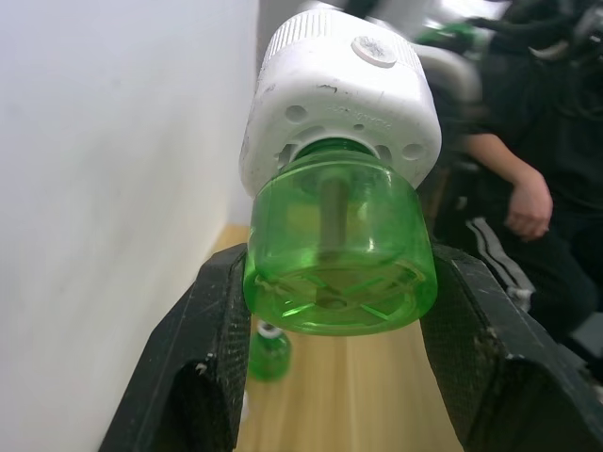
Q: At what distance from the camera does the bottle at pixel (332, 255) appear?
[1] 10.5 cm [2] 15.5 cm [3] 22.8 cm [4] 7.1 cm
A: [4]
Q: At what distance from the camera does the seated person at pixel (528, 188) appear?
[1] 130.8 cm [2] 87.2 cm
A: [2]
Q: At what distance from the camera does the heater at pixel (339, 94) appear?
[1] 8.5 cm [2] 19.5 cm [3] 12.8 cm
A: [1]
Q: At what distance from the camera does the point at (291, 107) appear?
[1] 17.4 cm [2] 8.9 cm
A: [2]
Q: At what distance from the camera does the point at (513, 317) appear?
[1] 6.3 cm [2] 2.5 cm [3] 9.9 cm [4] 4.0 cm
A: [1]
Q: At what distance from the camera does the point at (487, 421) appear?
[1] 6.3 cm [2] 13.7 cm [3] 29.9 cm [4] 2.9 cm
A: [1]
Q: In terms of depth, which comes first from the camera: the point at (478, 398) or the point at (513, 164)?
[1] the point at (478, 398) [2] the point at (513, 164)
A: [1]
